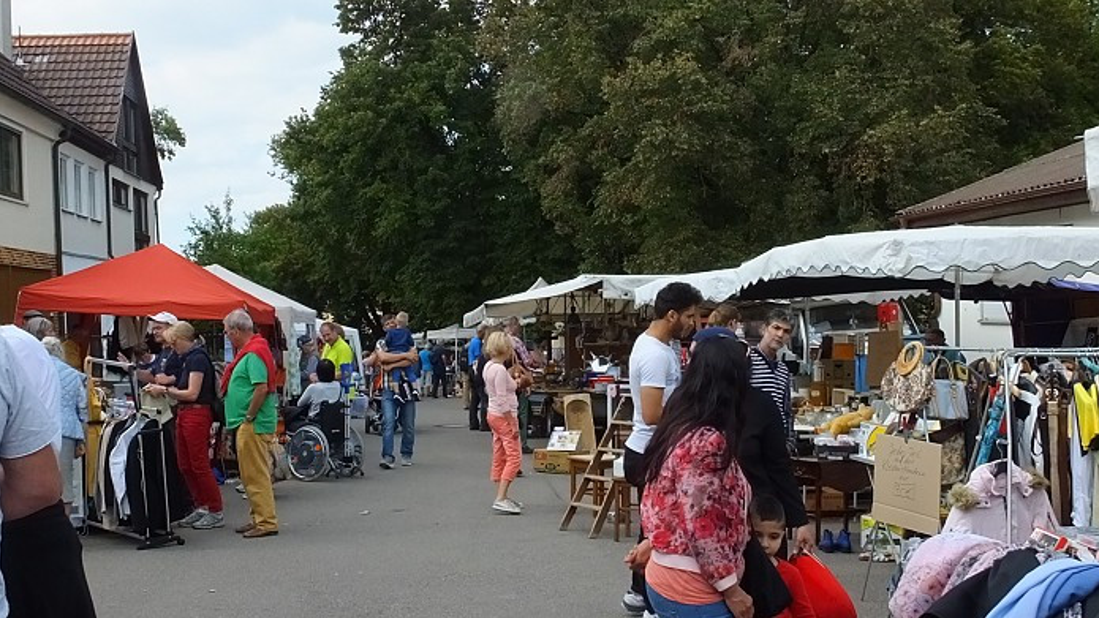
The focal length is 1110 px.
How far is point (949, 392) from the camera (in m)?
6.36
